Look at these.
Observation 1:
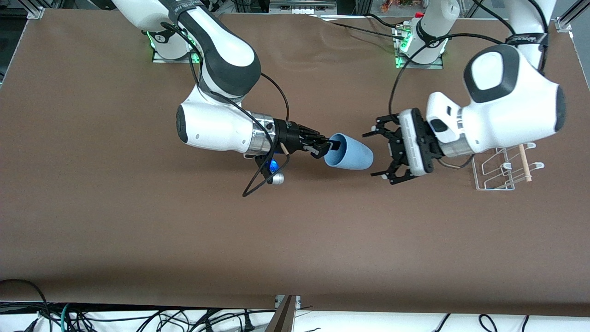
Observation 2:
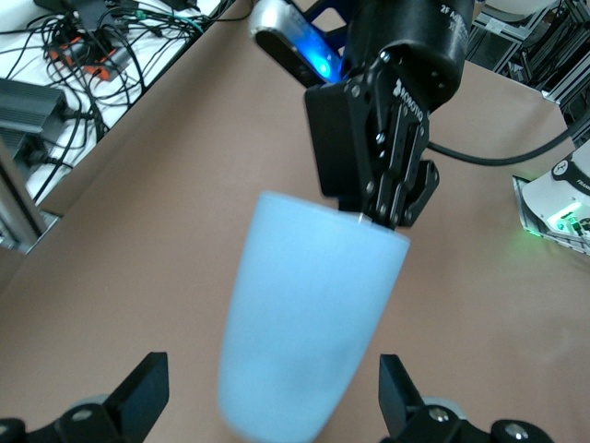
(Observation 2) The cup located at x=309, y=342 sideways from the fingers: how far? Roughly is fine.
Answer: About 15 millimeters right, I think.
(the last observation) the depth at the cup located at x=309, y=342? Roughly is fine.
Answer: 162 millimeters.
